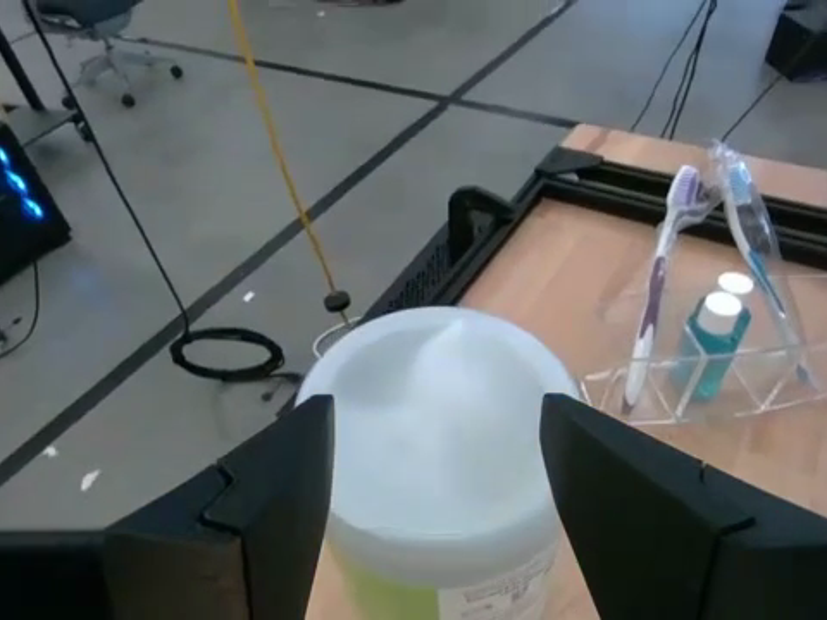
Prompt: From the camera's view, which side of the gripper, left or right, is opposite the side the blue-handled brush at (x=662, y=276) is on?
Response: left

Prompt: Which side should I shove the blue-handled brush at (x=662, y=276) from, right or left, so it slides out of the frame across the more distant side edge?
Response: right

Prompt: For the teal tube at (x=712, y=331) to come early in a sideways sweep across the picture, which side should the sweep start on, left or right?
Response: right

